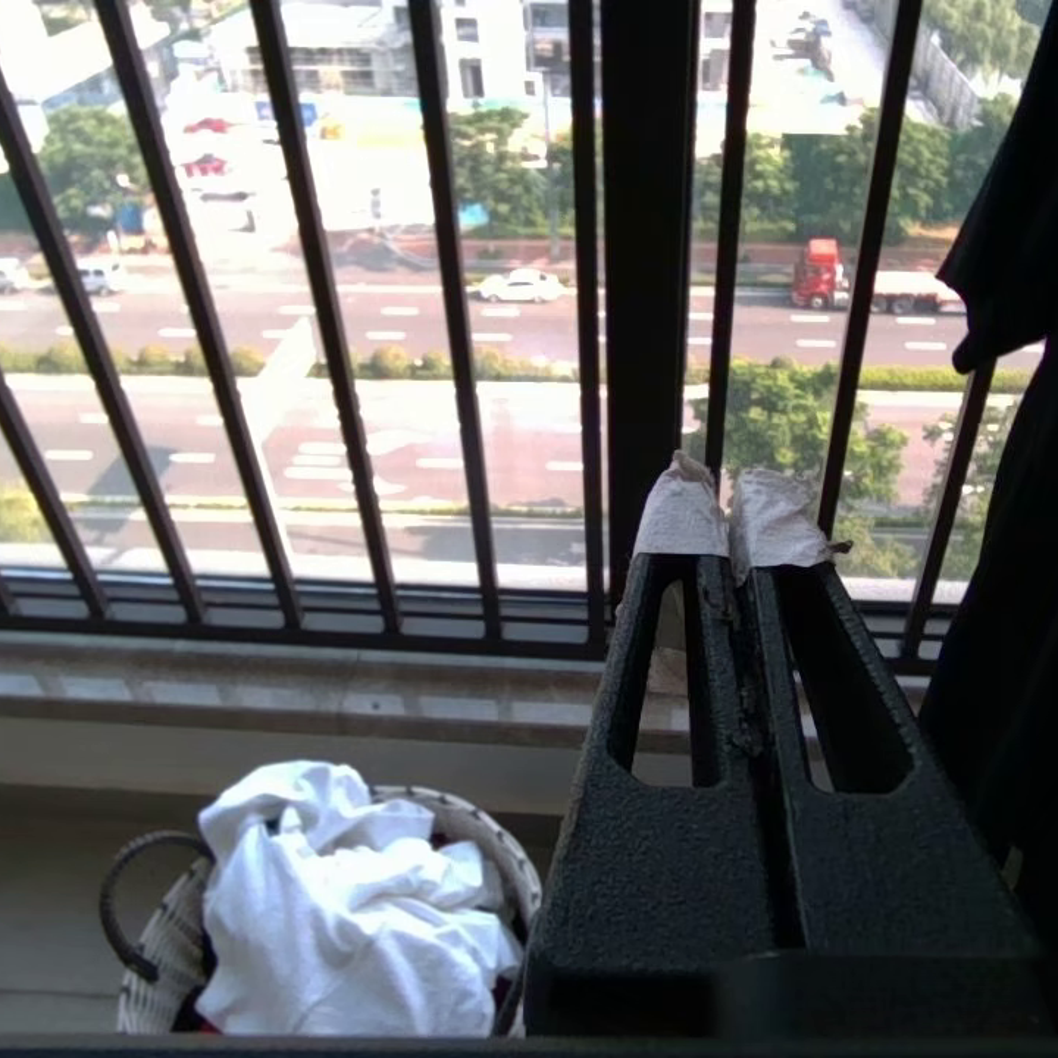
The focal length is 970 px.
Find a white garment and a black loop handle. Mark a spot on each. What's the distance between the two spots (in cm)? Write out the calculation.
White garment: at (368, 949), depth ~ 82.6 cm
Black loop handle: at (185, 839), depth ~ 94.9 cm
Difference across the image ~ 22.4 cm
Depth difference = 94.9 - 82.6 = 12.3 cm
Total distance = sqrt(difference across the image**2 + depth difference**2) = sqrt(22.4**2 + 12.3**2) = 25.6 cm
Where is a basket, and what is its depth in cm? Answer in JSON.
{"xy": [172, 957], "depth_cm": 93.3}
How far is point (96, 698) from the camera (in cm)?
121.1
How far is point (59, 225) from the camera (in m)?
0.922
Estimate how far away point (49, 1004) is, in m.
1.195
